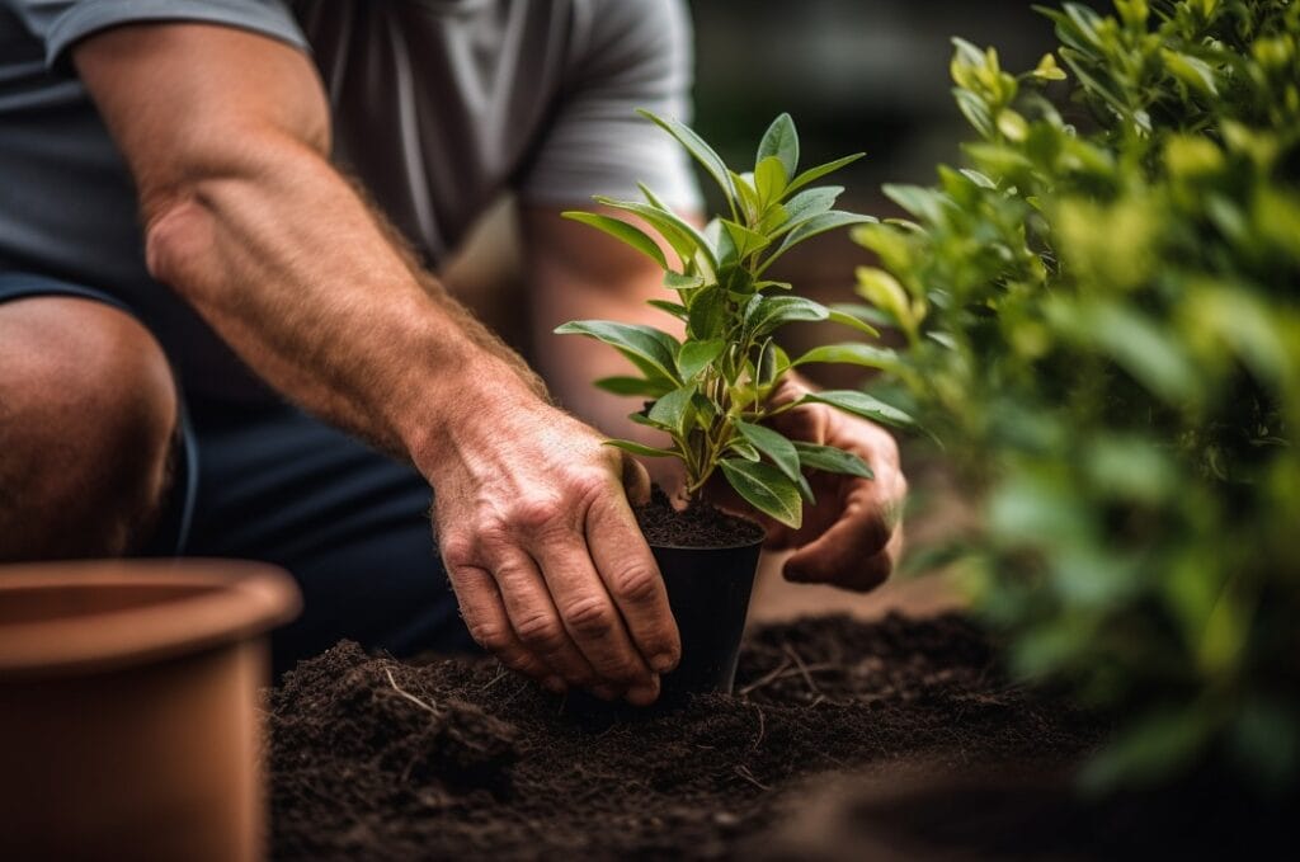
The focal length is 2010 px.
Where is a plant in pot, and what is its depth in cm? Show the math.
Location: (726, 382)
Edge pixels: (706, 689), (778, 117)
Size in the image = √((778 − 706)² + (689 − 117)²) = 577 px
True size ≈ 30.0 cm
Depth = focal length × true size ÷ size in the image = 2010 × 30.0 ÷ 577 = 104.5 cm
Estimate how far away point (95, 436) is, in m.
1.219
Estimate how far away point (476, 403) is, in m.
1.057
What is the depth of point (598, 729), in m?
1.051
